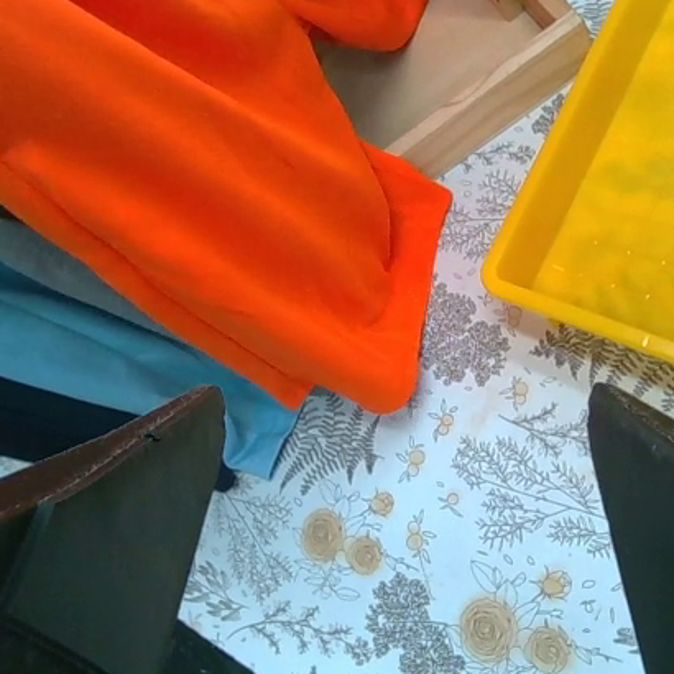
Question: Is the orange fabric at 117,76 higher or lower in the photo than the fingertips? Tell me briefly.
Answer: In the photo, the orange fabric at 117,76 appears higher than the fingertips.

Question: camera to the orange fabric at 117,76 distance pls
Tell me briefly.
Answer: Roughly 12.0 inches from the viewpoint.

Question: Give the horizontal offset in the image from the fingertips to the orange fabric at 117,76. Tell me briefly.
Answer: That's 5.5 inches left.

